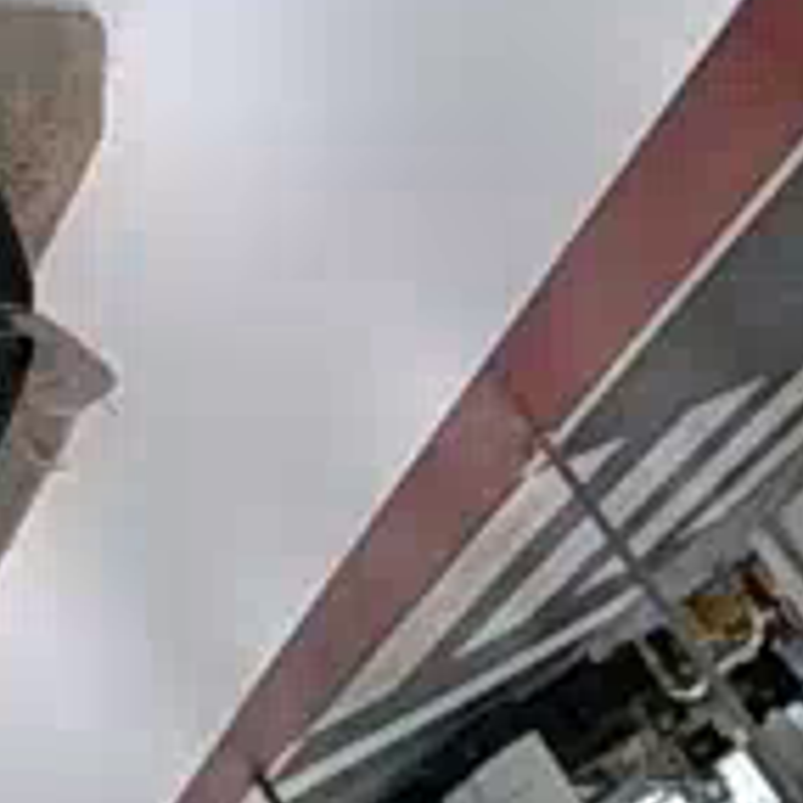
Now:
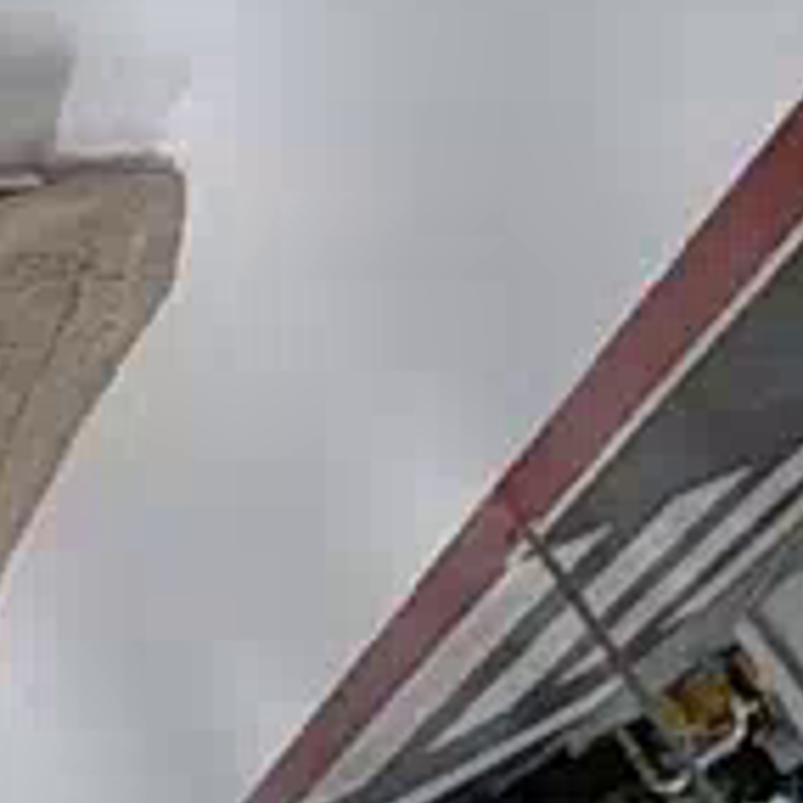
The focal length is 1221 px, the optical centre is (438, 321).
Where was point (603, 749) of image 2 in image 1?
[623, 658]
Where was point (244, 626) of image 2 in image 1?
[235, 496]
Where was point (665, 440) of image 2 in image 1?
[676, 355]
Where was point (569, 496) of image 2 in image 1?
[583, 409]
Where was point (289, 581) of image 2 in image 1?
[276, 450]
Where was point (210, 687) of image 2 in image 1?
[206, 561]
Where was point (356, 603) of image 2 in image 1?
[347, 477]
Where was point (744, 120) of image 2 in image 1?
out of view
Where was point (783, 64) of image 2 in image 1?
out of view
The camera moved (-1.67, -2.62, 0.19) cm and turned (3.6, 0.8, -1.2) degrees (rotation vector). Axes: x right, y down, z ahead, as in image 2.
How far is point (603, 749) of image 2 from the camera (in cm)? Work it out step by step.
Match in image 1: (623, 658)
Lens distortion: small
With the camera's turn undone = (623, 658) rotated by (-3.6, -0.8, 1.2) degrees = (601, 745)
Parallax in y = 745 − 749 = -4 px, too small to triangulate
Depth by eye ≈ 979.9 cm
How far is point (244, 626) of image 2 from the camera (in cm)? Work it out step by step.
Match in image 1: (235, 496)
Lens distortion: small
With the camera's turn undone = (235, 496) rotated by (-3.6, -0.8, 1.2) degrees = (211, 571)
Parallax in y = 571 − 626 = -55 px
Pixels from centre = 571 − 321 = 250 px
Depth = (focal length × move down − pixels from centre × move ahead) / parallax = (1221 × (-2.62) − 250 × 0.19) / (-55) = (-3199.02 − 47.5) / (-55) = -3246.52 / (-55) = 59.0 cm
